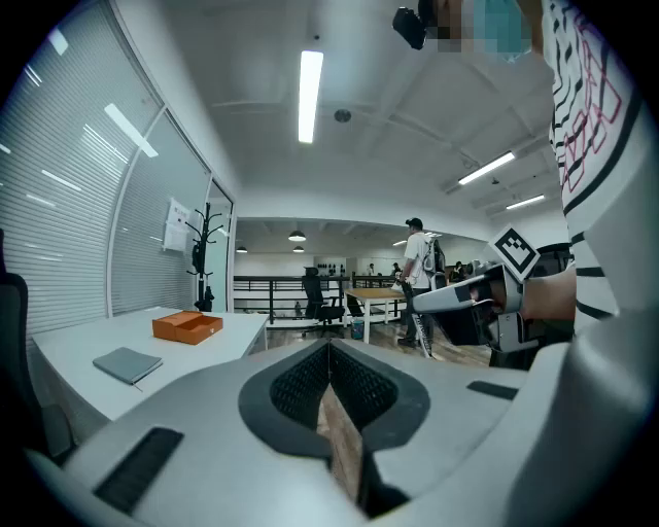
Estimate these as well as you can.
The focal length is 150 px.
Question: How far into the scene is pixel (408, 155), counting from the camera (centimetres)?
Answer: 284.5 cm

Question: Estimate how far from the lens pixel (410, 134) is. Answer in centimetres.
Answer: 224.6 cm

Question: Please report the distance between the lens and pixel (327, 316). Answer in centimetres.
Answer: 234.6 cm

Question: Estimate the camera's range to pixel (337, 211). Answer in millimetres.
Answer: 3143 mm

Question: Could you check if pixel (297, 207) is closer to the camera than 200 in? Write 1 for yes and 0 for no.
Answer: 1

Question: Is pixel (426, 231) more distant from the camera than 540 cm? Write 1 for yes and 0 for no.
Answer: 0

